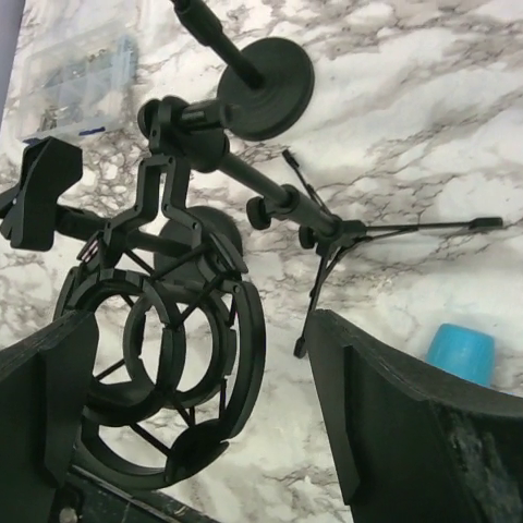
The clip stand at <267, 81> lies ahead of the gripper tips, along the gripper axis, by 13.6 in.
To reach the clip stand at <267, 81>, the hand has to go right.
